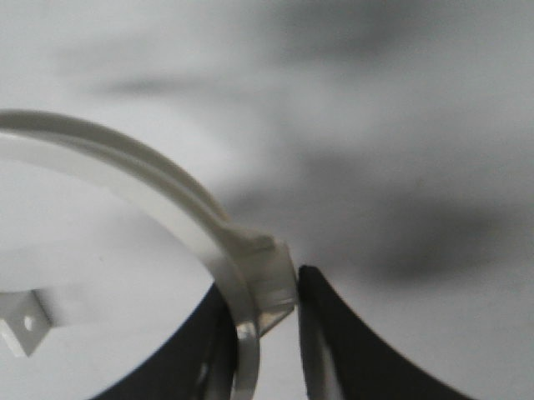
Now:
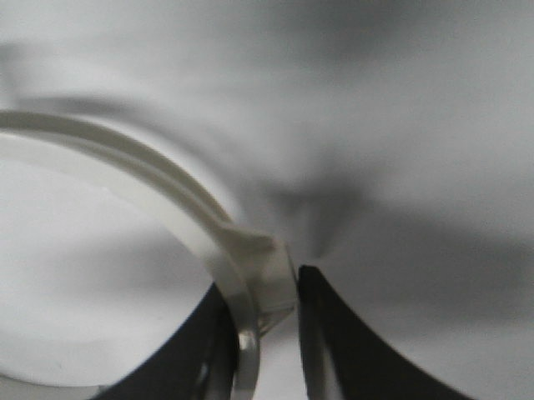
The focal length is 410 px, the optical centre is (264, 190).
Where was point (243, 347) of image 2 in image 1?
moved
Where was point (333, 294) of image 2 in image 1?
on the gripper
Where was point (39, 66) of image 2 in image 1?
out of view
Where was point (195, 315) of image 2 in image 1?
on the gripper
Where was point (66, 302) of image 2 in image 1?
out of view
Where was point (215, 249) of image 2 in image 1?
moved
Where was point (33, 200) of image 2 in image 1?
out of view
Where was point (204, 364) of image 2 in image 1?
on the gripper
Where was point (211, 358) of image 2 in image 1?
on the gripper
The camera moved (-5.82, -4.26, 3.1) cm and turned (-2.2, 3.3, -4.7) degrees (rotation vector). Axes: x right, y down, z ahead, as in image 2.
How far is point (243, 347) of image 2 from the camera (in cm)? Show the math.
Same point in image 1: it moved, so can't triangulate
Estimated depth ≈ 9.9 cm
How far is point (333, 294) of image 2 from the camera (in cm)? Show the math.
Same point in image 1: it moves with the camera, so can't triangulate
Estimated depth ≈ 9.7 cm
